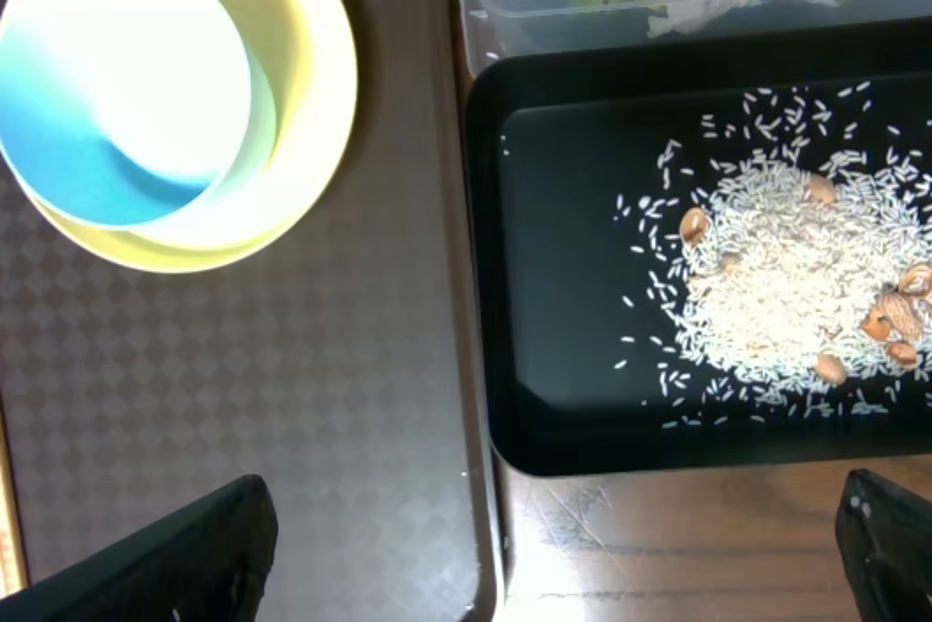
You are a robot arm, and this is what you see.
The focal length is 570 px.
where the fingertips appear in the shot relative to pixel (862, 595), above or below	above
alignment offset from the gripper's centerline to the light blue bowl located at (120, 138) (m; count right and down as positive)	[-0.22, -0.03]
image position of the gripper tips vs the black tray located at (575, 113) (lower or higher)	lower
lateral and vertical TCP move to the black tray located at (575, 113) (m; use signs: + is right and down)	[0.01, -0.04]
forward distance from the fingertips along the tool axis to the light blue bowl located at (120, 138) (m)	0.23
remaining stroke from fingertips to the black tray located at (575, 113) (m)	0.23
